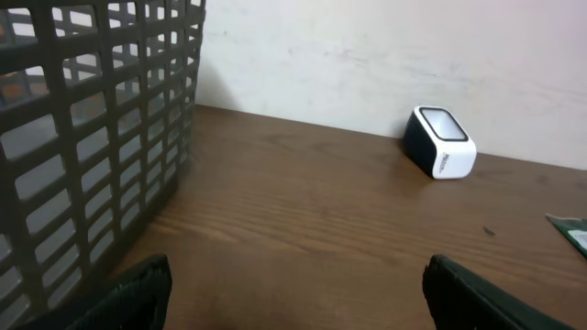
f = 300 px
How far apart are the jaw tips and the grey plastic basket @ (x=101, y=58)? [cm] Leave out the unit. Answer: 15.4
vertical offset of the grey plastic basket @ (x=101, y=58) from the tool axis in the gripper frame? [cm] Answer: 5.4 up
